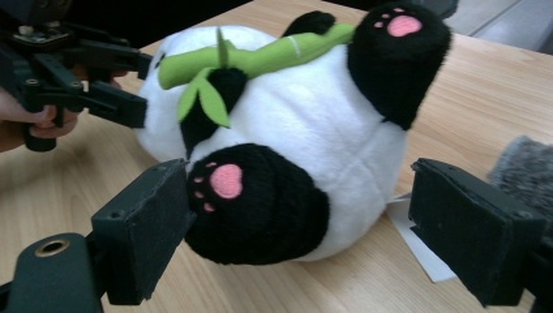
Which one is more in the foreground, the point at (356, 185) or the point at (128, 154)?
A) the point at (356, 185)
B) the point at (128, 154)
A
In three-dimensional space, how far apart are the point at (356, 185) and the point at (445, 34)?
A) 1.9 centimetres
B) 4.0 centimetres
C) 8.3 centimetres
C
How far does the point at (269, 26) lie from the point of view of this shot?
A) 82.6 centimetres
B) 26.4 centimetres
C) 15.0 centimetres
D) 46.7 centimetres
D
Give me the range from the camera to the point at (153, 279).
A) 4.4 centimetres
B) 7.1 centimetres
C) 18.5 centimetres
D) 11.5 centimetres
B
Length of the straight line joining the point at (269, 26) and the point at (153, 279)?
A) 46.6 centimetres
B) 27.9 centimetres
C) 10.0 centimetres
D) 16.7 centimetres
A
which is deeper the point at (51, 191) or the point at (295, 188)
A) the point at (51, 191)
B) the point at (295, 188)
A
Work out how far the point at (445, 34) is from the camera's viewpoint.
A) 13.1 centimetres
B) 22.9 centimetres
A
